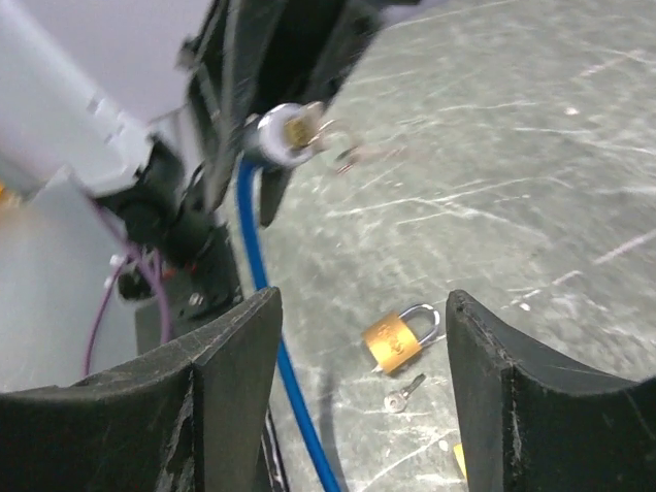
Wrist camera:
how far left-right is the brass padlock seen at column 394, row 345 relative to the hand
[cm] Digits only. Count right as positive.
+1.6
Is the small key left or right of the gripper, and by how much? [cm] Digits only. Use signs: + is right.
+1.9
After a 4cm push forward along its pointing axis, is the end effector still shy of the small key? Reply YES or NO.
YES.
